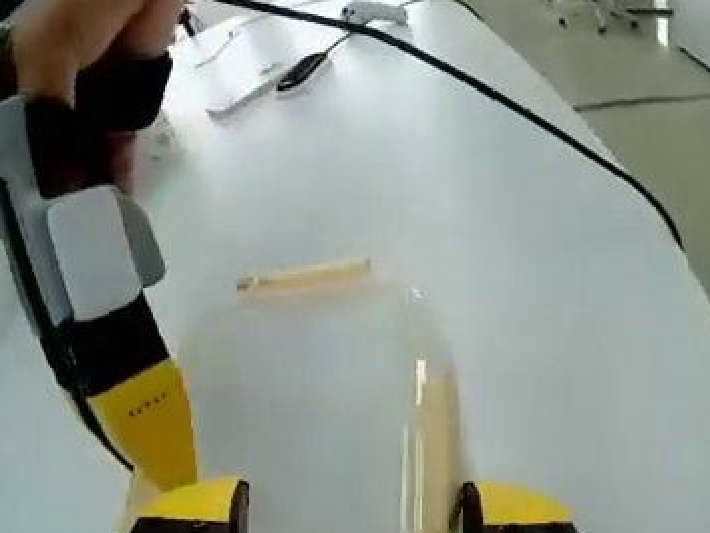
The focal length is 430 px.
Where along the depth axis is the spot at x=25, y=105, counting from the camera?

9.1 cm

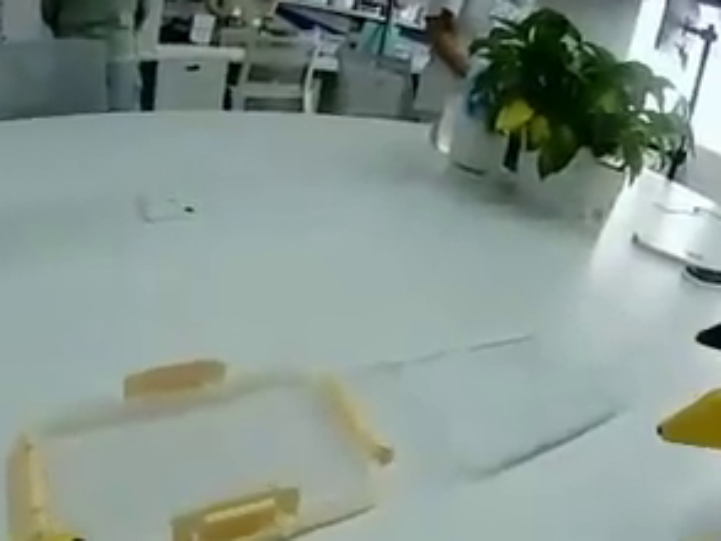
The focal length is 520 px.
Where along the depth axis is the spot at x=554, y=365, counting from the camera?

40.2 cm

